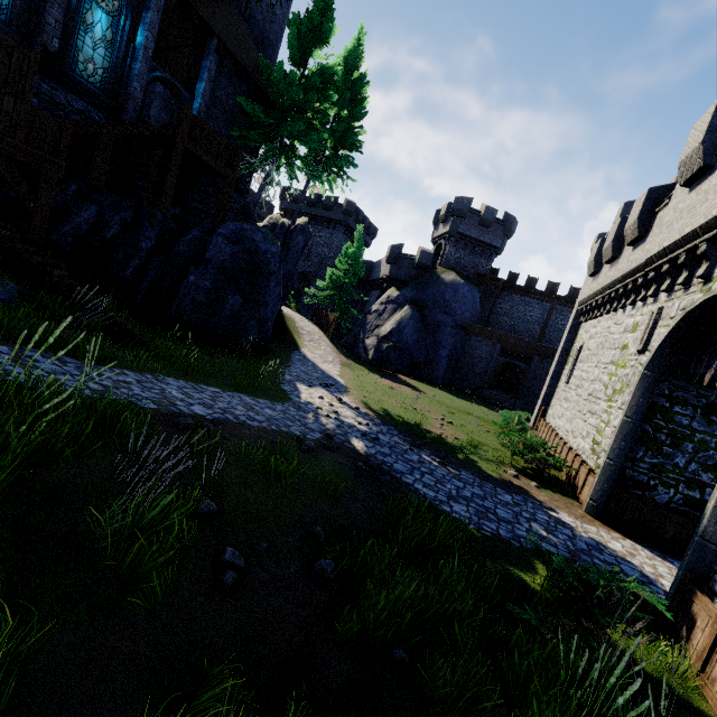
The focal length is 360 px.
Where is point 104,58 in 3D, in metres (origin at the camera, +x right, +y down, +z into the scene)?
(-9.59, -11.32, 13.55)

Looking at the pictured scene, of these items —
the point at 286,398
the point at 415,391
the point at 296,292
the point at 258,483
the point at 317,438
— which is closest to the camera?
the point at 258,483

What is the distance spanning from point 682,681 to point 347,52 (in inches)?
1200

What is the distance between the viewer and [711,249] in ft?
29.5

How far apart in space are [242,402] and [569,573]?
803cm

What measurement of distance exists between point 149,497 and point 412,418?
13.0 m

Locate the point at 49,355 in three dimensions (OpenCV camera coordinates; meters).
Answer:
(-5.88, -0.05, 6.82)

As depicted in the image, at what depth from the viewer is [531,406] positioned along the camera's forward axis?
30.0 meters

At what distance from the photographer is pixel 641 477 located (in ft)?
34.3

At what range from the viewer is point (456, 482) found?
10.0 metres

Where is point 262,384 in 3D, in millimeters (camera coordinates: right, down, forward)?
(-3607, 991, 13500)

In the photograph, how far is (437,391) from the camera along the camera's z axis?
84.0ft

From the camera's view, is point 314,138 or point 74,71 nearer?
point 74,71

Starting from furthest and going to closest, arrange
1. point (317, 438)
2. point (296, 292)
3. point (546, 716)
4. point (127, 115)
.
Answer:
point (296, 292) > point (127, 115) > point (317, 438) > point (546, 716)

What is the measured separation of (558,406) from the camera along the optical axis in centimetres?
1994

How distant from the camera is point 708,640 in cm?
514

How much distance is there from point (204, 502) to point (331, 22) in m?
23.1

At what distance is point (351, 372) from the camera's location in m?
23.0

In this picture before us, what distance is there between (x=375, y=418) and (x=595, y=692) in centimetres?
996

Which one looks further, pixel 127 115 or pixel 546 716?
pixel 127 115

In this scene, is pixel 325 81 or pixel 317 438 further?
pixel 325 81

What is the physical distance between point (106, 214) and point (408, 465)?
46.6ft

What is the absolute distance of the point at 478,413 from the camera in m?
21.9
